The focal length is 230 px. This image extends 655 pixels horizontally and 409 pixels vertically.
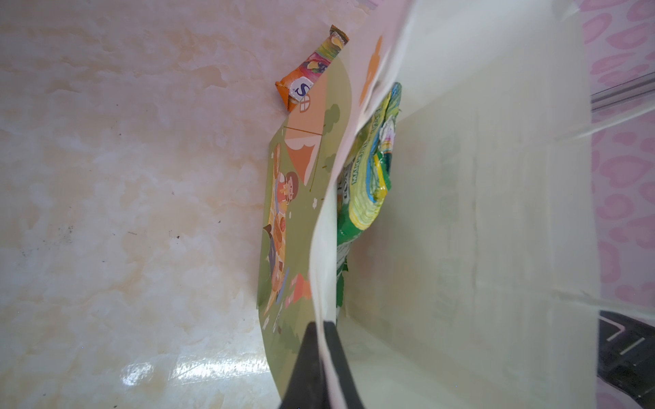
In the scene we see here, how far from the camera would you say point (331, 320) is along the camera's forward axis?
9.2cm

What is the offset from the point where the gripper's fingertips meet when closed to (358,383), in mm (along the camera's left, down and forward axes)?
(-31, 91, 95)

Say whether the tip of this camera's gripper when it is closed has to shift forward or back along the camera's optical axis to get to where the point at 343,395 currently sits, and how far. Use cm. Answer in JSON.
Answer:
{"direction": "back", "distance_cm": 3.5}

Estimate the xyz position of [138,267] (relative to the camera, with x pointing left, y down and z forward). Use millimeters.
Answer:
(197, 64, 246)

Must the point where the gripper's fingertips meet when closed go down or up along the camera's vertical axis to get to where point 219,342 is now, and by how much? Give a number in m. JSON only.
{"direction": "down", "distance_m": 0.103}

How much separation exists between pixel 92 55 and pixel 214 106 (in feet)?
0.412

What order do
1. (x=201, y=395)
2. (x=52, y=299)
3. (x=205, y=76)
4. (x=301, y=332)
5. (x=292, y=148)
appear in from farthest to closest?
(x=205, y=76), (x=201, y=395), (x=52, y=299), (x=292, y=148), (x=301, y=332)

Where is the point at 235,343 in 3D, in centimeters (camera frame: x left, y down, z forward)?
(10.3, 15.8, 27.5)

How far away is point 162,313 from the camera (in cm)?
25.0

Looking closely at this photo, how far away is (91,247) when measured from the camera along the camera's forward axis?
0.233m

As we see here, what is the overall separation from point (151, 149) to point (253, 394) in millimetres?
297

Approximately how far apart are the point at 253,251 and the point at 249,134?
14.4 cm

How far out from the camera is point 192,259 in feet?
0.872

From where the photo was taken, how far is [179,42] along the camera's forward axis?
0.280 metres

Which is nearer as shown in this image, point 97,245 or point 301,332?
point 301,332

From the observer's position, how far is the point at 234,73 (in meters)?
0.302

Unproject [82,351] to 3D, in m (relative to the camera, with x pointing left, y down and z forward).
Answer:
(0.235, 0.137, 0.223)

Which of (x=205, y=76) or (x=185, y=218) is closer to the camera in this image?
(x=185, y=218)

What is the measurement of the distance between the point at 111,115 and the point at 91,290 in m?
0.174

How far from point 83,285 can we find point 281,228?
215 millimetres

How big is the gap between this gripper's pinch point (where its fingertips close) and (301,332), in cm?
1.3

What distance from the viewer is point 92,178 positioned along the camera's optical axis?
0.238 meters

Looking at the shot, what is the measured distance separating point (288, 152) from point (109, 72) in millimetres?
231

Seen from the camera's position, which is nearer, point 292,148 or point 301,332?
point 301,332

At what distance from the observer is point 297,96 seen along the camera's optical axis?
312 millimetres

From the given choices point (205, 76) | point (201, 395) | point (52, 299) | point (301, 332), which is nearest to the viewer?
point (301, 332)

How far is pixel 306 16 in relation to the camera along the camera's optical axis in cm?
34.9
